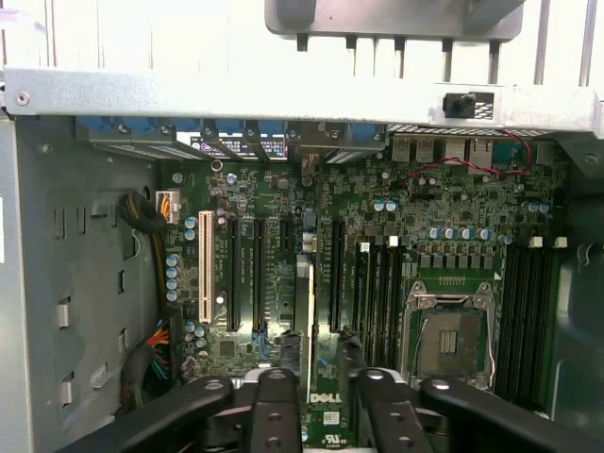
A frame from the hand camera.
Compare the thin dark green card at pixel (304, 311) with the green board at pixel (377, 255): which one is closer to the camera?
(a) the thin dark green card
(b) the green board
a
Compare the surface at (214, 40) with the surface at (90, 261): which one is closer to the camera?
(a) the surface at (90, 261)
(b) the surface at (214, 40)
a
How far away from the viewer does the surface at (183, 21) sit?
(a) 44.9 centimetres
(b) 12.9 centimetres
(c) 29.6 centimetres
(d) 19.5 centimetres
c
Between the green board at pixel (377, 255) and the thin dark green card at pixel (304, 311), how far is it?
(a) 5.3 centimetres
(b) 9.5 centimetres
b
